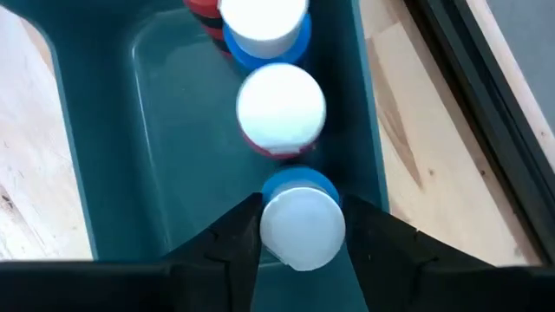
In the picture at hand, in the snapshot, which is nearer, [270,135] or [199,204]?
[270,135]

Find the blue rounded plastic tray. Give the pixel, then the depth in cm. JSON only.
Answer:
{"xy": [114, 130], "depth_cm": 16.7}

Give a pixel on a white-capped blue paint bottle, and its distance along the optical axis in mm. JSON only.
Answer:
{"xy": [302, 220], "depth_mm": 88}

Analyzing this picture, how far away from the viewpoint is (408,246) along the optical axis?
0.214ft

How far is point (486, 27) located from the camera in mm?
178

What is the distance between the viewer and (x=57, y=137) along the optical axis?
19.2cm

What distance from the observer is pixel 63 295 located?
3.6cm

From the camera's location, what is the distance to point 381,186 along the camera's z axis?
10.9 centimetres

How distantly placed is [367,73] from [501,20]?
145 millimetres

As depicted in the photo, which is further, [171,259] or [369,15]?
[369,15]

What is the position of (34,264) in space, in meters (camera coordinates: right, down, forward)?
(-0.031, 0.013, 0.035)

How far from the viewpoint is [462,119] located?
0.609 ft

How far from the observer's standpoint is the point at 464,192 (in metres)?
0.188

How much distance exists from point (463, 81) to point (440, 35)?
3.1 cm

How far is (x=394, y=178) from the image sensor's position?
0.188 m

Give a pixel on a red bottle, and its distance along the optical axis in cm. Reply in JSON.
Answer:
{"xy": [282, 109], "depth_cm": 8.6}

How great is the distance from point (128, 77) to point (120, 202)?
80 mm

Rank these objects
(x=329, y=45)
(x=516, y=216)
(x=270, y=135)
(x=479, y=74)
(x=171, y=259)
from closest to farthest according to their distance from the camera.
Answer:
(x=171, y=259) → (x=270, y=135) → (x=329, y=45) → (x=479, y=74) → (x=516, y=216)

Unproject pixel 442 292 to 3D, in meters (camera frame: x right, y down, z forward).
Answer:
(0.030, 0.025, 0.051)

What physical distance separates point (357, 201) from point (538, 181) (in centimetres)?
14.9
